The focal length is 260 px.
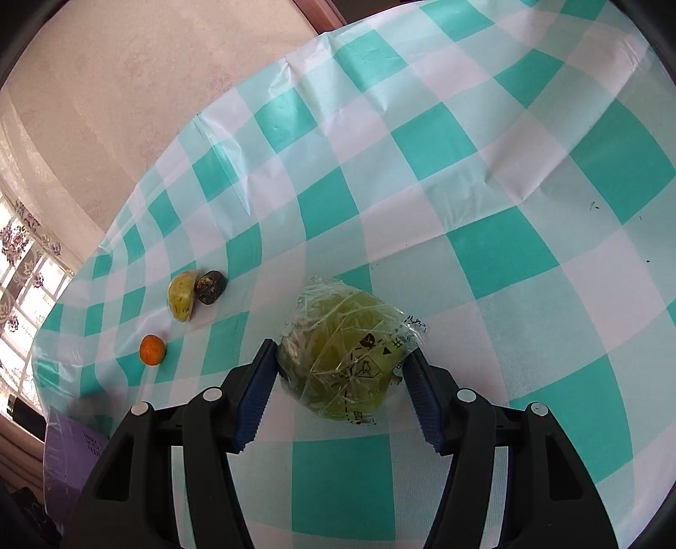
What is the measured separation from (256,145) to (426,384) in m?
0.285

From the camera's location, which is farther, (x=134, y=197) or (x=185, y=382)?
(x=134, y=197)

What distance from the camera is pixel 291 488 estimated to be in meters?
0.108

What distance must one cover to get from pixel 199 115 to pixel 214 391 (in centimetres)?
32.0

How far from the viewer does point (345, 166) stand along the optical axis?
23.1cm

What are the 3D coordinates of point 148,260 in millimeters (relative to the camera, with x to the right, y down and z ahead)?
(-310, -33, 339)

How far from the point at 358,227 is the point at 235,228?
168 millimetres

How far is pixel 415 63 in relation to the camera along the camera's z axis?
6.94 inches

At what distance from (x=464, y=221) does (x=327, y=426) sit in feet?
0.506

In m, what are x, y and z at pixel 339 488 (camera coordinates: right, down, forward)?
(0.000, 0.103, 0.099)

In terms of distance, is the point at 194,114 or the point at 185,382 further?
the point at 194,114

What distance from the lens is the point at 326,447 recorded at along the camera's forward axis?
0.384 ft

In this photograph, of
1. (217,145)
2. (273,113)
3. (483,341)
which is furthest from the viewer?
(217,145)

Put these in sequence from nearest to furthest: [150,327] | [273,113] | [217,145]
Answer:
[273,113], [217,145], [150,327]

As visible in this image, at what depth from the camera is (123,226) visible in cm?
33.9

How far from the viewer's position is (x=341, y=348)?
9.7 cm

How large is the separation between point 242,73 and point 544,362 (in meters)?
0.745

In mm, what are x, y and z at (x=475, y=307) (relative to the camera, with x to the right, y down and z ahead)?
(72, 14, 125)

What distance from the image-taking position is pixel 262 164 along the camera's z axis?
26.6 centimetres

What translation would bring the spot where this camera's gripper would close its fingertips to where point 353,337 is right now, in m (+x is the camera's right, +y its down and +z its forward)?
(0.004, -0.015, -0.031)

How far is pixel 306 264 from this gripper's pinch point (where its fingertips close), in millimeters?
108

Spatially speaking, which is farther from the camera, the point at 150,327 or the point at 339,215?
the point at 150,327

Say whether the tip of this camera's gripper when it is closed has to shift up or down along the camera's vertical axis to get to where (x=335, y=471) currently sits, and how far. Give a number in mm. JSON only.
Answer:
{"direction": "down", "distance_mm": 60}

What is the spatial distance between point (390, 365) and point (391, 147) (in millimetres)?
186

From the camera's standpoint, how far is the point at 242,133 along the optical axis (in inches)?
9.87

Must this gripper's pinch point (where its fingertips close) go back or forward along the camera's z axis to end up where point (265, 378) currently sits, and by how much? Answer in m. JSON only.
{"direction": "back", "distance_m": 0.031}

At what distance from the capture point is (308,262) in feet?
0.722
